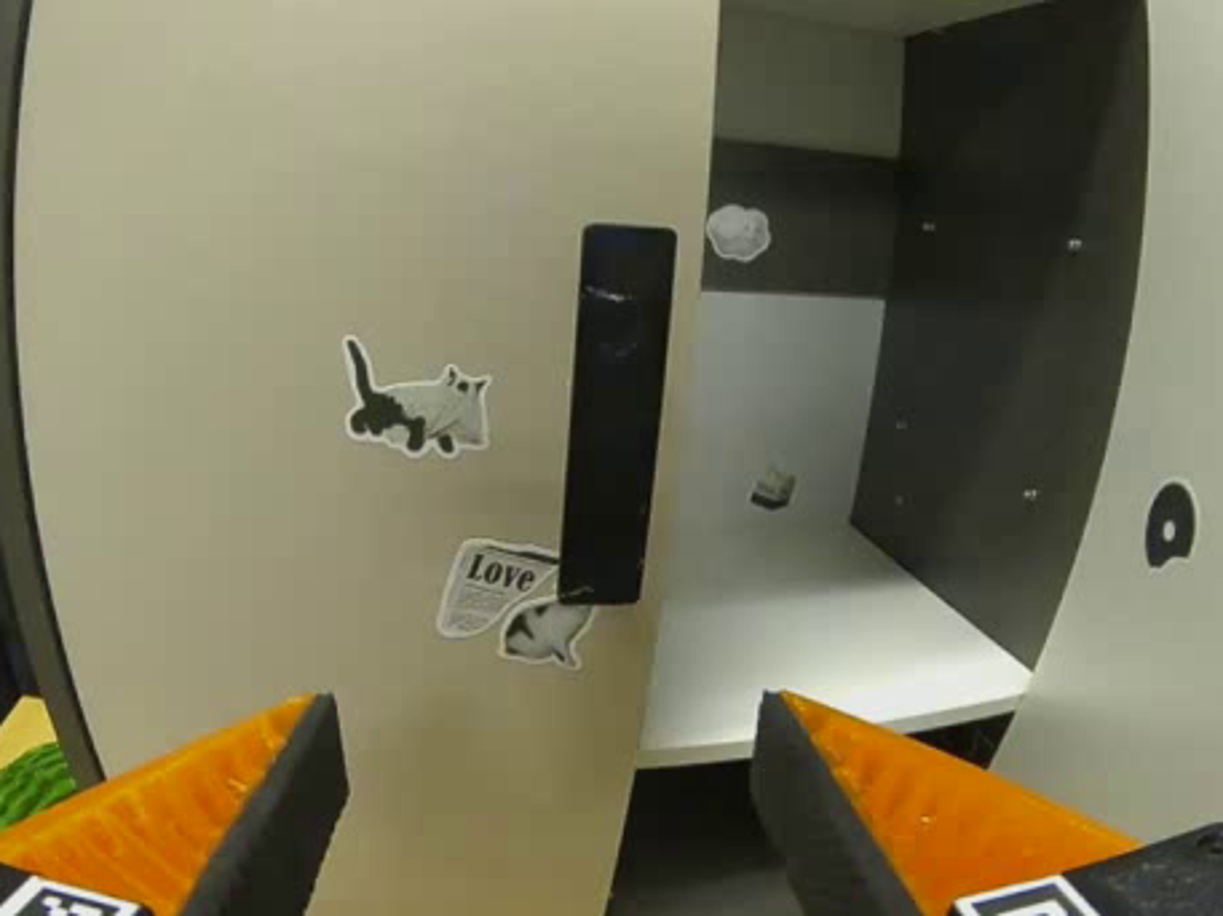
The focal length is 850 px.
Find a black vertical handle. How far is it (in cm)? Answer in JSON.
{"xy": [627, 250], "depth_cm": 25.9}
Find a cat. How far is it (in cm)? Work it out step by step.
Location: (426, 419)
Edge pixels: (355, 389), (486, 425)
Apparent size = sqrt((486 - 355)**2 + (425 - 389)**2) = 136 px
Real size ~ 4.9 cm
Depth = focal length * real size / apparent size = 850 * 4.9 / 136 = 30.6 cm
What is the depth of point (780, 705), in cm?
13.8
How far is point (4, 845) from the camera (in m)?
0.076
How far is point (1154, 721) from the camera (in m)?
0.309
